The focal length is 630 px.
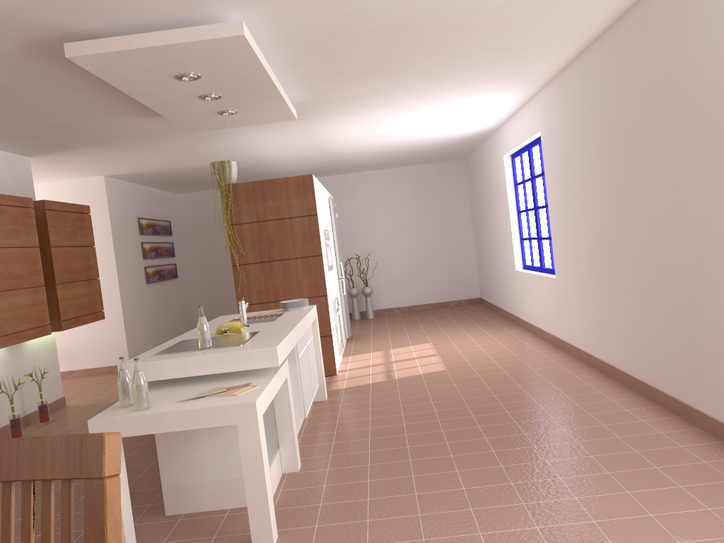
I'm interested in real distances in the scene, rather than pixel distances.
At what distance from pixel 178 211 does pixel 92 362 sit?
3.57 metres

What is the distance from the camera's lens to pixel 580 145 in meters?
5.01

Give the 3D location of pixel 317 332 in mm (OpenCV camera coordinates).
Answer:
(-368, 509, 5220)

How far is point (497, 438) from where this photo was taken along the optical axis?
379 centimetres

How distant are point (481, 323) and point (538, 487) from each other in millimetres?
5559

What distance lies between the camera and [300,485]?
3411 mm

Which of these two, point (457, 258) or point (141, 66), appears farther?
point (457, 258)

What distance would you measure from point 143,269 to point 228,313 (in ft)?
7.79

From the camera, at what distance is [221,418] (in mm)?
2703

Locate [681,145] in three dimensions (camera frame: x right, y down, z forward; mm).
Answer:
(1743, -689, 3423)

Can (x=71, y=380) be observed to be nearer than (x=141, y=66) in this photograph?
No

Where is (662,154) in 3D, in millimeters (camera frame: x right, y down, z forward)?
(1748, -680, 3644)

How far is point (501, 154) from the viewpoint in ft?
25.9

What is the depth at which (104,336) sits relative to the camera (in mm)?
7984

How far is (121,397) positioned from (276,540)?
0.96 metres

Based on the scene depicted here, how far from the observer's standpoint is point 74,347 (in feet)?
26.2

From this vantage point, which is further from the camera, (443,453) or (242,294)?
(242,294)

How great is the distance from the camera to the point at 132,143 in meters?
6.08

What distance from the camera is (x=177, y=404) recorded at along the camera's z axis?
2817 mm

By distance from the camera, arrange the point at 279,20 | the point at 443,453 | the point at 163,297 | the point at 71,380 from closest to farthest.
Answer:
the point at 279,20 → the point at 443,453 → the point at 71,380 → the point at 163,297

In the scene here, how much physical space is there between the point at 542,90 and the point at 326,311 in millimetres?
2932

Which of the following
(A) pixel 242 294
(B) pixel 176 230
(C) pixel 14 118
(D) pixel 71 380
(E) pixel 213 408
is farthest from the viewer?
(B) pixel 176 230

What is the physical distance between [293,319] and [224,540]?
1.74 m
